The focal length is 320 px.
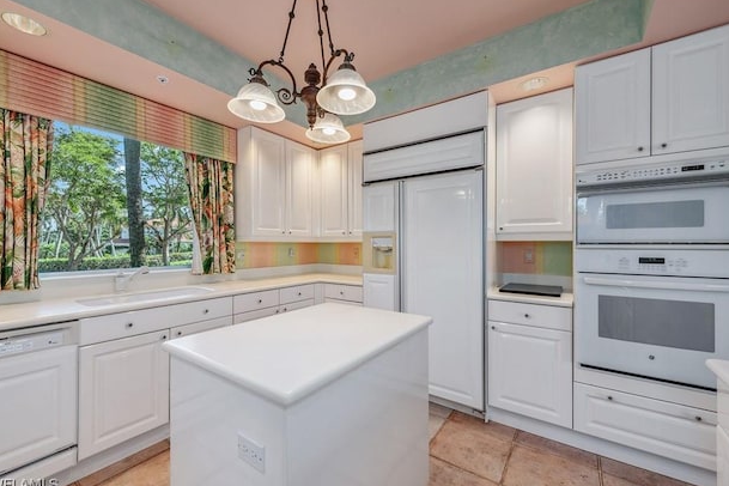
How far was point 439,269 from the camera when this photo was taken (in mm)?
2548

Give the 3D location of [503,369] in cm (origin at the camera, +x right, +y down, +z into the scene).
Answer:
(101, 92, 231)

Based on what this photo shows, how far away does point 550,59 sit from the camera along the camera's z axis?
6.93ft

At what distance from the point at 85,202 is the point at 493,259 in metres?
3.18

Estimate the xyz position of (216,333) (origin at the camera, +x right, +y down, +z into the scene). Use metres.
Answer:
(-0.65, 0.40, 1.38)

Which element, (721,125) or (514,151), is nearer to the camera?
(721,125)

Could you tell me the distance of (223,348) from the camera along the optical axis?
1.19 metres

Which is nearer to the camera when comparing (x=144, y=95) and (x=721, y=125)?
(x=721, y=125)

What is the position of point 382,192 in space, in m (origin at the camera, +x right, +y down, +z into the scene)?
(0.16, -0.46, 2.83)

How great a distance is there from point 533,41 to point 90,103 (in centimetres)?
305

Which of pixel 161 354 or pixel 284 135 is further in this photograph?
pixel 284 135

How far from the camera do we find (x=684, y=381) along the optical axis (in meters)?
1.77

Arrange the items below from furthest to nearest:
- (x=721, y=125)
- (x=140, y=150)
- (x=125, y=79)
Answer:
(x=140, y=150), (x=125, y=79), (x=721, y=125)

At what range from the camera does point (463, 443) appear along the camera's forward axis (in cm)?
214

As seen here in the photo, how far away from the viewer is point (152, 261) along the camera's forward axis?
8.89 feet

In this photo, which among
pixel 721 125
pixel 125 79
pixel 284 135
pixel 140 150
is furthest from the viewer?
pixel 284 135

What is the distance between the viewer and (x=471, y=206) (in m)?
2.40

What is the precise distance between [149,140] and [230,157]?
0.71 meters

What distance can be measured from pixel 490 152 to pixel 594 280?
1119 millimetres

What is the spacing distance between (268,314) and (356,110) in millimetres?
2003

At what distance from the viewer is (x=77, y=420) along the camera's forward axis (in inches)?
68.0

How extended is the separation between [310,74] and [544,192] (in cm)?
188

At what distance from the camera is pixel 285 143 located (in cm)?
335
